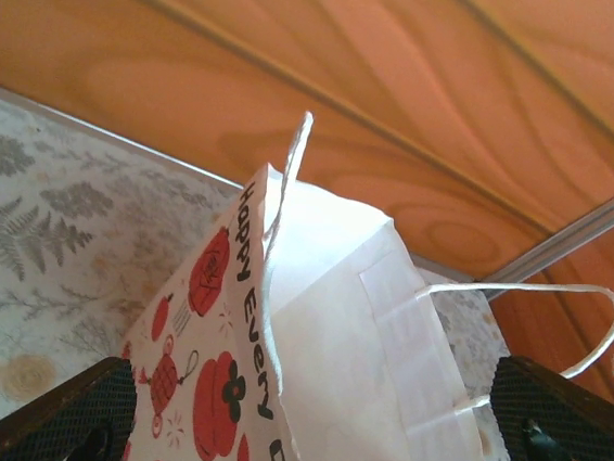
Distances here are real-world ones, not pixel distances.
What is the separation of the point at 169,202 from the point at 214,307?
1.114ft

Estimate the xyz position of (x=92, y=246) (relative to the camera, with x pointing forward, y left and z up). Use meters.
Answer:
(0.453, 0.231, -0.018)

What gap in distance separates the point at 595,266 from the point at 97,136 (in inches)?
35.81

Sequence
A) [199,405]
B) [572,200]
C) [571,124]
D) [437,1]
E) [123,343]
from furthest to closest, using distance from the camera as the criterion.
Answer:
[572,200] → [571,124] → [437,1] → [123,343] → [199,405]

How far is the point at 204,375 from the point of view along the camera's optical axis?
0.242 meters

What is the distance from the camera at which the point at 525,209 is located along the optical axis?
0.822 metres

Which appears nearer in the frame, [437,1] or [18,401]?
[18,401]

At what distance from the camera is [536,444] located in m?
0.081

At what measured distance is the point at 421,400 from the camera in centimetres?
26.0

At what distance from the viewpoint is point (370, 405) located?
0.290 metres

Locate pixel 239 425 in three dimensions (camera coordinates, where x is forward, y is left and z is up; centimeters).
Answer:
(20.3, 3.3, -9.4)

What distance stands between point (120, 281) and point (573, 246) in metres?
0.855

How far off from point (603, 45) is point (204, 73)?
21.41 inches

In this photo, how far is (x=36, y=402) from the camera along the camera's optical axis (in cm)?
7.0

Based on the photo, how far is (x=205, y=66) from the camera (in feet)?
1.784

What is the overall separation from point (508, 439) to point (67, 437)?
85 millimetres

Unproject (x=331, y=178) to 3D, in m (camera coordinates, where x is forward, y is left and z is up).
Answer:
(0.713, -0.041, 0.087)

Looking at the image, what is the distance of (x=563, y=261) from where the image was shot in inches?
34.61

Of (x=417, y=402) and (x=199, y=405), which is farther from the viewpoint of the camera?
(x=417, y=402)

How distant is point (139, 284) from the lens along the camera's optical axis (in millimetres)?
460

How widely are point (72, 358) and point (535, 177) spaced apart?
759mm

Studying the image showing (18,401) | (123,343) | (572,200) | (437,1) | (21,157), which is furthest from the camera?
(572,200)

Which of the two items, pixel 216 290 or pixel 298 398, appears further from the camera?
pixel 298 398
